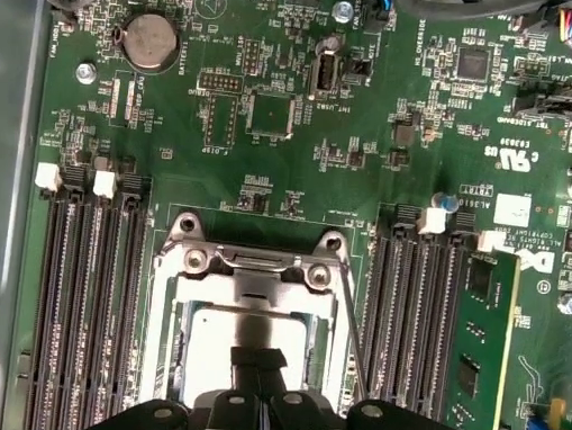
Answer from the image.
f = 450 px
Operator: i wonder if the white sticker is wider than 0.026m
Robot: No.
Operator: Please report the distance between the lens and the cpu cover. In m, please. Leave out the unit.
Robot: 0.17
